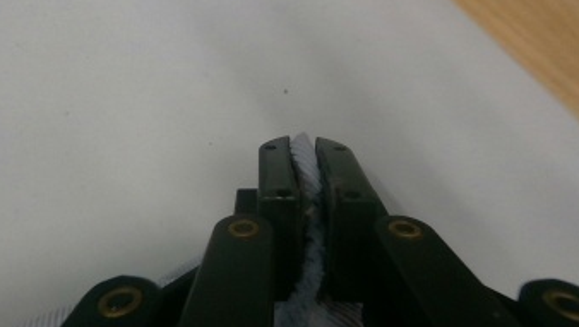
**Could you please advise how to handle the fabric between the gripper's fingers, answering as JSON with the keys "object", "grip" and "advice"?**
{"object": "fabric", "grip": "gentle but firm pinch", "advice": "Keep the fingers closed while lifting, move slowly so the cloth doesn't slip or snag, and open them only once it is where you want it."}

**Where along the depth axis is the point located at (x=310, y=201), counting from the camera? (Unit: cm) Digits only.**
8.9

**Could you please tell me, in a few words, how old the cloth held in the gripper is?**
Sorry, the photo can't tell me.

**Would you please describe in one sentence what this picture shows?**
A black robotic gripper with brass-coloured rings at its joints is pinching a piece of light blue-grey fabric above a plain whitish surface, with a wood-coloured area in the top right corner.

